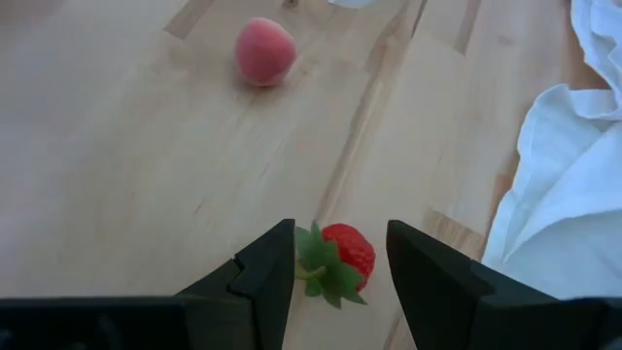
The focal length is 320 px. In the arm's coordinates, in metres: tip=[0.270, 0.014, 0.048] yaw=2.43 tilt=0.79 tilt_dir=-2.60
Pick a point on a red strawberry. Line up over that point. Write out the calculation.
Red strawberry: pixel (349, 255)
Spot straight below the gripper: (325, 242)
Offset right in the picture: about 0.009 m
Offset up in the picture: about -0.004 m
Picture right, in the arm's axes = (cos(yaw), sin(yaw)) = (cos(2.43), sin(2.43)) = (-0.757, 0.653)
Picture up, in the arm's axes = (-sin(yaw), cos(yaw)) = (-0.653, -0.757)
Move = offset right * picture right + offset up * picture up = 0.009 * (-0.757, 0.653) + (-0.004) * (-0.653, -0.757) = (-0.004, 0.009) m
Goal = tip + move = (0.270, 0.014) + (-0.004, 0.009) = (0.266, 0.023) m
Distance to move = sqrt((-0.004)^2 + 0.009^2) = 0.010 m
Lined up before moving (within 0.02 m)? 0.010 < 0.02, so yes
